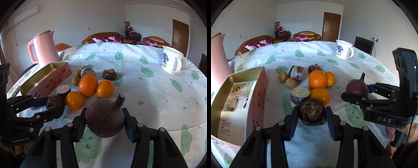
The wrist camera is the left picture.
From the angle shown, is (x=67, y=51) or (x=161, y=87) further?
(x=67, y=51)

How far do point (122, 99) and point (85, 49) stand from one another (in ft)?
1.406

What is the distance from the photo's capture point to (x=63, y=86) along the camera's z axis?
16.6 centimetres

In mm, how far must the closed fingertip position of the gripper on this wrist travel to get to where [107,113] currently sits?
50

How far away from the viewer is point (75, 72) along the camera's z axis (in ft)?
0.770

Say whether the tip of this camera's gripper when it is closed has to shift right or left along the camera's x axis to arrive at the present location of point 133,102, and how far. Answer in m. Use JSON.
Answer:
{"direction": "right", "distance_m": 0.060}

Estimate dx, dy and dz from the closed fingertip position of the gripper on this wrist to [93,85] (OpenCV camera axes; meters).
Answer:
(-0.023, -0.045, 0.029)

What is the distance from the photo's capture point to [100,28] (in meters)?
2.540

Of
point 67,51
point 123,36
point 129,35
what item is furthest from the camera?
point 123,36

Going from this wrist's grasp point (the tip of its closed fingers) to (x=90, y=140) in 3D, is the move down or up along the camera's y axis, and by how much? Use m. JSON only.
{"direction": "down", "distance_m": 0.045}

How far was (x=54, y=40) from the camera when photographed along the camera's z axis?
1.728 m

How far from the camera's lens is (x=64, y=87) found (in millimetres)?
164

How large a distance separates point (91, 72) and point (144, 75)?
6.32 inches

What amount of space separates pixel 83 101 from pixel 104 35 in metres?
3.187

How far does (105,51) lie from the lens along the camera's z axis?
1.261 ft

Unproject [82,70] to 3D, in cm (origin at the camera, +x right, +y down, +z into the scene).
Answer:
(-6.1, -5.1, 21.4)

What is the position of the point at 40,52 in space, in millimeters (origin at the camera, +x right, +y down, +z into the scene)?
(-353, -205, 300)

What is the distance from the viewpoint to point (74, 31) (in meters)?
1.975

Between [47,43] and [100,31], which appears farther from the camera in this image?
[100,31]

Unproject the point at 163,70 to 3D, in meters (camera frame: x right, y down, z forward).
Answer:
(0.241, -0.078, 0.254)

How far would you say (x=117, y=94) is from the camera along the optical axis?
177 mm

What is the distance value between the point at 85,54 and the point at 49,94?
297 millimetres

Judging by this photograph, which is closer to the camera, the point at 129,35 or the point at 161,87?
the point at 161,87

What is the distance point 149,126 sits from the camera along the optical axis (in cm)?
11.1

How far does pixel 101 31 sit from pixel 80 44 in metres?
1.072

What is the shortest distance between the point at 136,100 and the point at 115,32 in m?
3.698

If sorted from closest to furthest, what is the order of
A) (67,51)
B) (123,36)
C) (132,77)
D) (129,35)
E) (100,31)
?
(132,77), (67,51), (100,31), (129,35), (123,36)
